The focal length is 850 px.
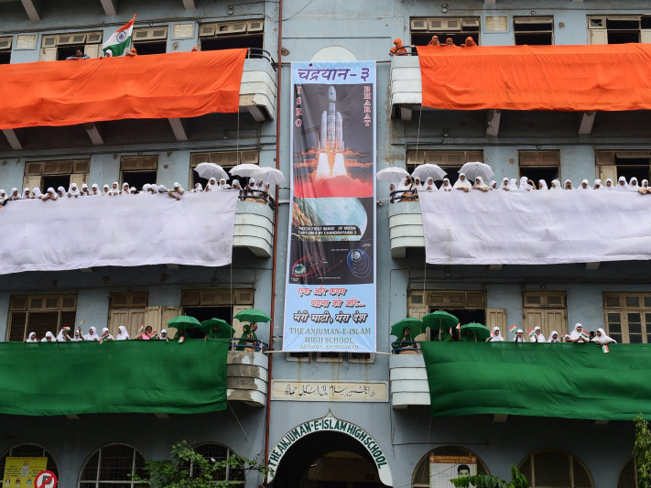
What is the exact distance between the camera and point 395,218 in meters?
21.0

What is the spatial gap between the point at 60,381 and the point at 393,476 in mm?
8186

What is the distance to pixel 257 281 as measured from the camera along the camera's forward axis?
71.2 ft

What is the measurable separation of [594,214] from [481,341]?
423cm

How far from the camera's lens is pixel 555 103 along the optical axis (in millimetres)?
21508

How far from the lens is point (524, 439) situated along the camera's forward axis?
65.4 ft

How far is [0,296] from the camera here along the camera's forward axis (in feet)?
75.2

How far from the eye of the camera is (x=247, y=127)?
23.2 meters

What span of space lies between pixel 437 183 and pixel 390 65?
11.4 feet

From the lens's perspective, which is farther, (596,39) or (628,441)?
(596,39)

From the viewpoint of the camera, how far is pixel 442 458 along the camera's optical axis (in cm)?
1995

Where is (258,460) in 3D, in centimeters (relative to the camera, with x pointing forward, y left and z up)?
(2020, 160, -518)

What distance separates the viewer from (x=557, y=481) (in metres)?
19.8

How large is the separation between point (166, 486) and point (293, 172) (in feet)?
27.9

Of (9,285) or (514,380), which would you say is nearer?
(514,380)

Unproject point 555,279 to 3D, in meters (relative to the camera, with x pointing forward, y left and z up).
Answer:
(21.32, -5.77, -0.90)

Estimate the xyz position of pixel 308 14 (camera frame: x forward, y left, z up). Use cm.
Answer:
(2392, 49, 650)

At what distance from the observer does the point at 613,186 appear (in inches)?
831

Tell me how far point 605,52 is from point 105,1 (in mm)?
14048

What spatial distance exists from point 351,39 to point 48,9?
9343 millimetres
